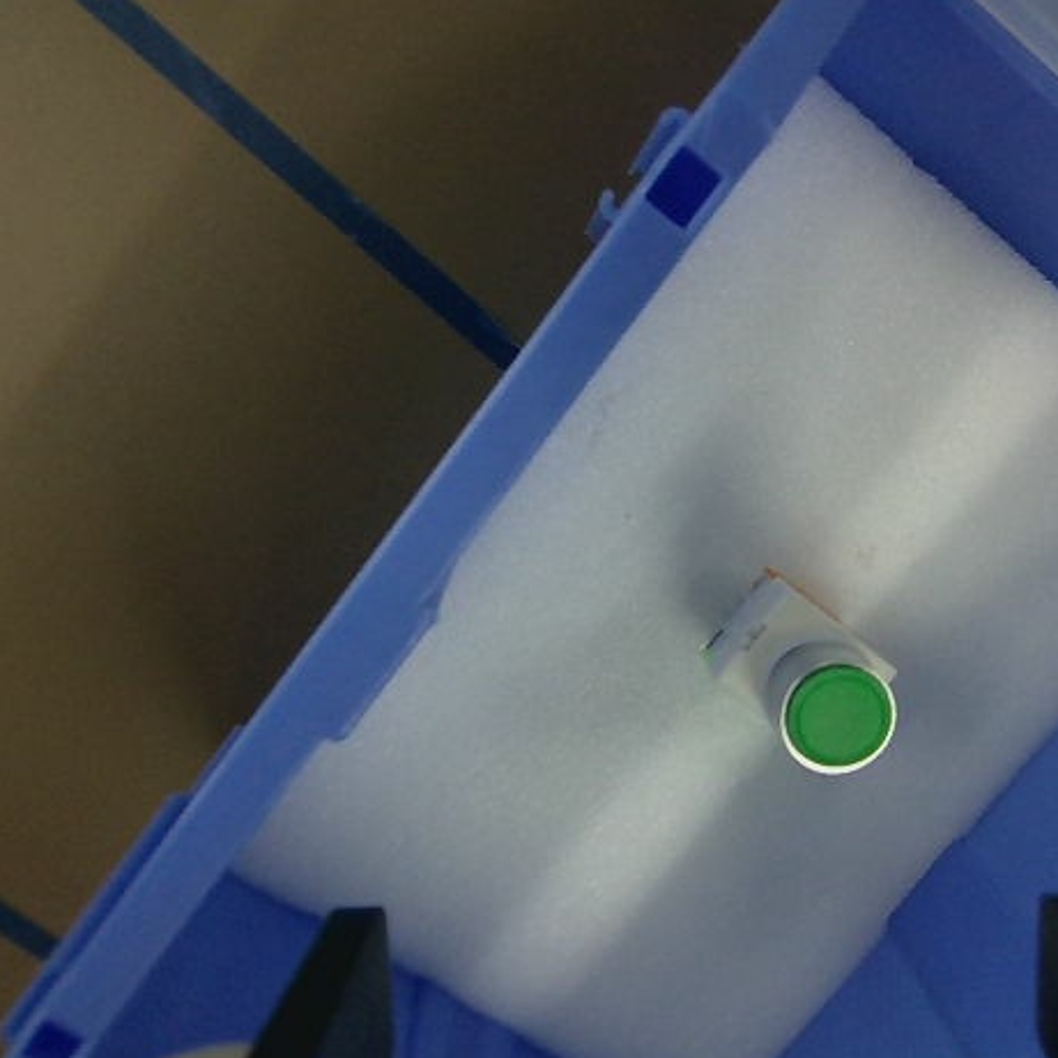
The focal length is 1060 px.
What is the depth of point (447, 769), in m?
0.319
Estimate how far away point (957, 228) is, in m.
0.296
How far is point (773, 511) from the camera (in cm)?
31.0
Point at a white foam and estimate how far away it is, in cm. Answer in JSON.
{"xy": [854, 401], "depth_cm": 30.4}
